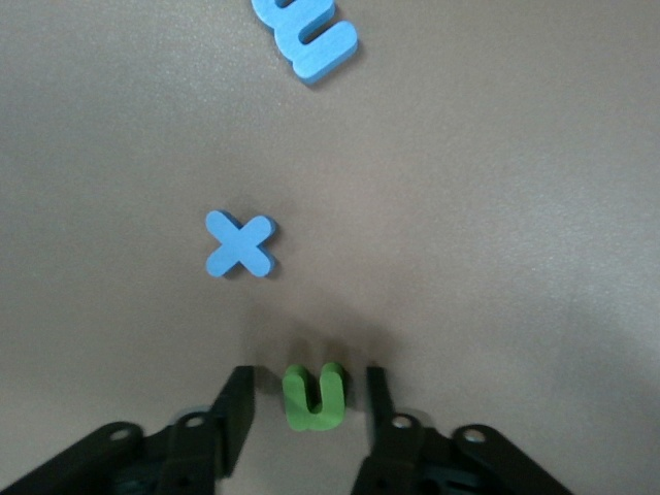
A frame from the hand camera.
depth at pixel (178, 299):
155 millimeters
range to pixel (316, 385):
156 millimeters
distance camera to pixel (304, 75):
131 millimeters
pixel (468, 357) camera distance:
149 millimeters
